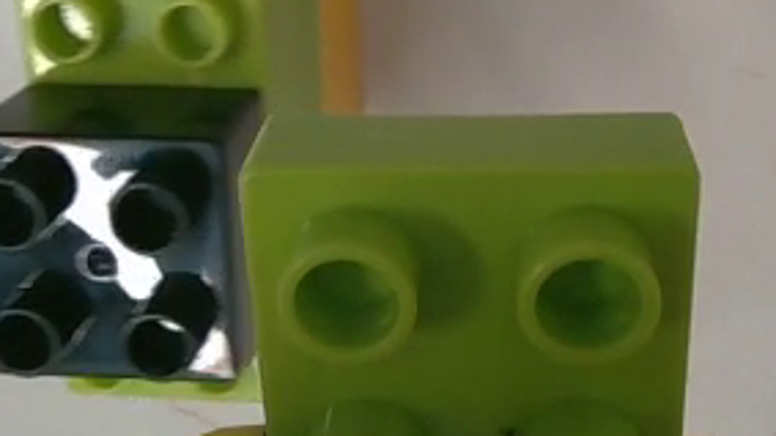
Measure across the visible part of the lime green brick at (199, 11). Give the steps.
True size: about 4.1 cm
Edges: (19, 7), (315, 14)
Apparent size = sqrt((315 - 19)^2 + (14 - 7)^2) = 296 px
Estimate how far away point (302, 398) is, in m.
0.08
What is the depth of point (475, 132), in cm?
8.2
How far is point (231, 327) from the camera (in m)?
0.12
